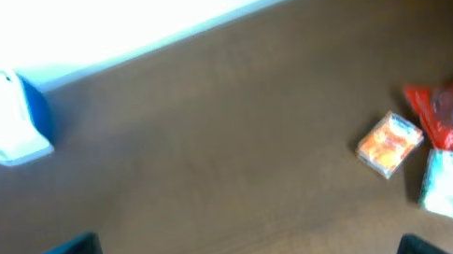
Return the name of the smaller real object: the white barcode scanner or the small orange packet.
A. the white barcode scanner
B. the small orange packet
B.
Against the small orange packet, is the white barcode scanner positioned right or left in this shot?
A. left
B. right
A.
